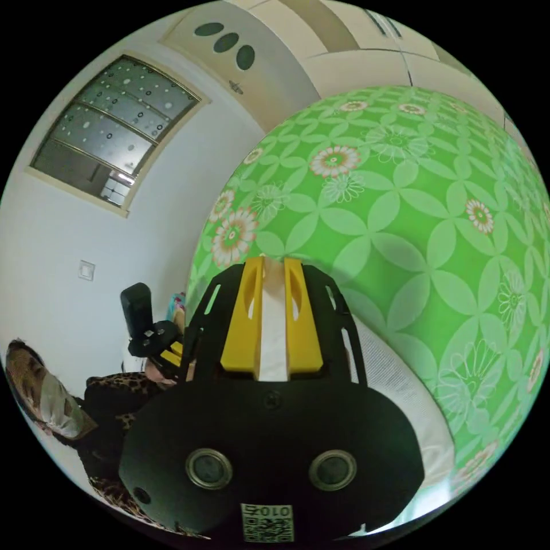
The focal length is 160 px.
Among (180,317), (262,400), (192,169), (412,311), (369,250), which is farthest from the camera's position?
(192,169)

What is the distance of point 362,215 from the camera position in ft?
0.553

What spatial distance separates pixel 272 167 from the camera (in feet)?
0.918

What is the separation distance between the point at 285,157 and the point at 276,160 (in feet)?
0.070

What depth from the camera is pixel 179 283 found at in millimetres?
1737

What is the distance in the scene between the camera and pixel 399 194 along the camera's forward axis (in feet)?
0.477

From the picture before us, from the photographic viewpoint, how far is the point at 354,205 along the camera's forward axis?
6.94 inches

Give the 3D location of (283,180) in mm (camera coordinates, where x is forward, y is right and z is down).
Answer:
(254, 12, -180)

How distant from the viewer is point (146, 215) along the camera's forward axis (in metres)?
1.180

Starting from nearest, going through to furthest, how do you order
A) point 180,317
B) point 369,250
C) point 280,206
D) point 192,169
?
point 369,250 < point 280,206 < point 180,317 < point 192,169

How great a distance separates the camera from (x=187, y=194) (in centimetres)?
136.3

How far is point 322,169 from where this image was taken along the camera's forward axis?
0.702 ft

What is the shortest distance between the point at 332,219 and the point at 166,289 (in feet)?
6.577

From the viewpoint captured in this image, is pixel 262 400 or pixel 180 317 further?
pixel 180 317

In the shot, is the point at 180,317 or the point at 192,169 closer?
the point at 180,317

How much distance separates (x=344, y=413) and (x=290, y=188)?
28.1cm

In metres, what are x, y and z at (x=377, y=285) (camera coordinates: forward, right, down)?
(0.146, 0.104, 0.004)

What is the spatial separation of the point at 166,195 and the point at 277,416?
183.9 centimetres

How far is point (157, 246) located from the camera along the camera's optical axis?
54.65 inches

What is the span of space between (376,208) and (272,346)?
0.209m

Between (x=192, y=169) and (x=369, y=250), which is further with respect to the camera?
(x=192, y=169)

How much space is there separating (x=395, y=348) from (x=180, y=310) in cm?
111.7

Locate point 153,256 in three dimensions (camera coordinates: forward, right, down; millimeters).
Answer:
(1397, -1294, -269)
